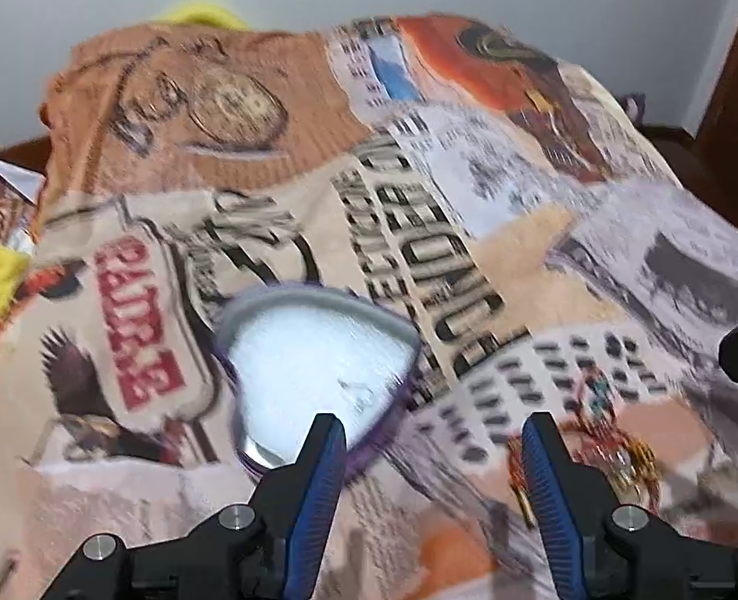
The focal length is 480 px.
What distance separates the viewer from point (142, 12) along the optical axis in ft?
3.459

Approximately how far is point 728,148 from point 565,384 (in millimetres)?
2150

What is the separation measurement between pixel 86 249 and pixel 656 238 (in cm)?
48.9

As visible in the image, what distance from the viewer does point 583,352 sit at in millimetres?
214

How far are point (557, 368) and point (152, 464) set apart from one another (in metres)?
0.199

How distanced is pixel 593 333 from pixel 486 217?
0.131 metres

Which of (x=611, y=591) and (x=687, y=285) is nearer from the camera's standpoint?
(x=611, y=591)

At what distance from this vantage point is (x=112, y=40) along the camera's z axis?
52.1 cm

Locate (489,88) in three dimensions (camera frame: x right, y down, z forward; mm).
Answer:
(163, -303, 621)

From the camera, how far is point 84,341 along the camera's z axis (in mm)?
241

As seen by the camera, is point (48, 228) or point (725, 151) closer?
point (48, 228)

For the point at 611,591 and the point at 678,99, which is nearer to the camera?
the point at 611,591

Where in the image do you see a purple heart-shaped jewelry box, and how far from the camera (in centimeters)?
[317,376], 22.2 centimeters

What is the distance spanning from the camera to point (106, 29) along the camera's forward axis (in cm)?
104.7

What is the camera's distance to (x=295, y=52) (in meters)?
0.664

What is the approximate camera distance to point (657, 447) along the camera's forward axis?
177 millimetres

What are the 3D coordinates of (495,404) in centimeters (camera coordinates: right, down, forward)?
(5.3, 4.5, 19.6)

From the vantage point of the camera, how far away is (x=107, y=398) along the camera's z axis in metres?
0.226
